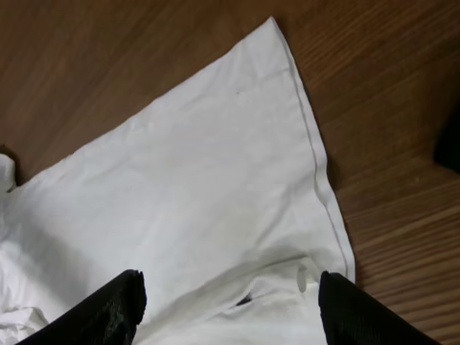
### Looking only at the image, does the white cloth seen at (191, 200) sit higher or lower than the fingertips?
The white cloth seen at (191, 200) is higher in the image.

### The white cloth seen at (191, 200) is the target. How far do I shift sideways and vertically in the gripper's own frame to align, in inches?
You'd move 1.6 in left and 3.3 in down.

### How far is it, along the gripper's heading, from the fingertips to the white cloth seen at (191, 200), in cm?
Approximately 19.7 cm.

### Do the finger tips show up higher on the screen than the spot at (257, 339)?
Yes.

